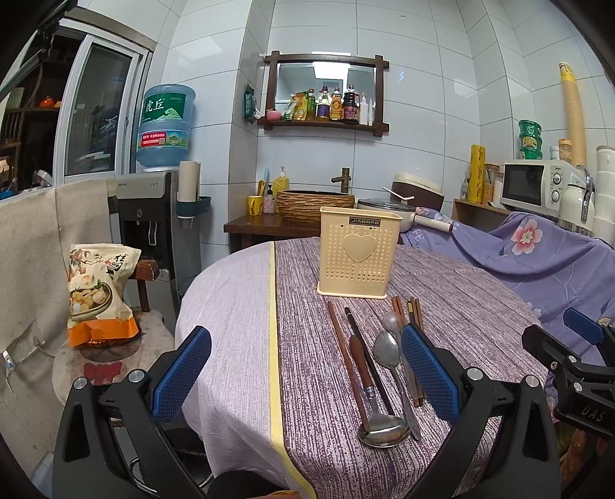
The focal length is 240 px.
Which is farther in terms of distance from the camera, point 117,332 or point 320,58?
point 320,58

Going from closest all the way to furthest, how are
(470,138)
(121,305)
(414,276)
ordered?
(121,305), (414,276), (470,138)

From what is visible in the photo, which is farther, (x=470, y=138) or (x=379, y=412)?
(x=470, y=138)

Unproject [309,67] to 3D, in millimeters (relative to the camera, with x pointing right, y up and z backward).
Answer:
(15, 1218, -1139)

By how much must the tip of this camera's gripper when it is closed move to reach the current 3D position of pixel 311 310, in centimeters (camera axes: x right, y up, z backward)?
(0.7, -5.1, -25.1)

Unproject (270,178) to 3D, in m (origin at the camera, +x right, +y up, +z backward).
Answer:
(-0.230, 0.495, -1.387)

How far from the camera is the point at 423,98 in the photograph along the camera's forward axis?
1.12 metres

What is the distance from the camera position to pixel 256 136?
128.4 cm

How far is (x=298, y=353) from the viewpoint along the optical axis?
279 millimetres

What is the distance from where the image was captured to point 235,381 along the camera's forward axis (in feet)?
0.73

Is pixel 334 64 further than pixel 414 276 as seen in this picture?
Yes

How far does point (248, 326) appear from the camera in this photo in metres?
0.33

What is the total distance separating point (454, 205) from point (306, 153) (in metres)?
1.01

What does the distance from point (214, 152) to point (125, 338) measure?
0.92 m

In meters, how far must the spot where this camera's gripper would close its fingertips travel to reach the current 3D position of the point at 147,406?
0.10

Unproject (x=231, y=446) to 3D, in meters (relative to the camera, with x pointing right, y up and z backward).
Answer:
(-0.076, -0.189, -0.171)

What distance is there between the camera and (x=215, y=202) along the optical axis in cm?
105.9

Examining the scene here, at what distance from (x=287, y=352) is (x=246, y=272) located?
0.27m

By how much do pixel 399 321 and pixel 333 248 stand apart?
16.5cm

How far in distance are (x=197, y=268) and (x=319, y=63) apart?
144.5 centimetres

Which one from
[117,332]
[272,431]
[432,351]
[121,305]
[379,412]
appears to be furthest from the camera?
[121,305]

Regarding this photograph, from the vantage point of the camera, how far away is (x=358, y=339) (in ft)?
0.96

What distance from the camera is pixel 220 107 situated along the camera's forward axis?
0.91 metres

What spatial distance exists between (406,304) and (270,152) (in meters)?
1.26

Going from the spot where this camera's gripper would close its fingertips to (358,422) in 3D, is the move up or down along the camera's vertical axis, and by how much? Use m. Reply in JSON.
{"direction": "down", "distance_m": 0.121}

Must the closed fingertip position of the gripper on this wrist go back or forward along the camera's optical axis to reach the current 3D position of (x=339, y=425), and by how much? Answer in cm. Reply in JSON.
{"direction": "forward", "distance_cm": 4.6}

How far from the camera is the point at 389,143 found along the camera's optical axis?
1.25 metres
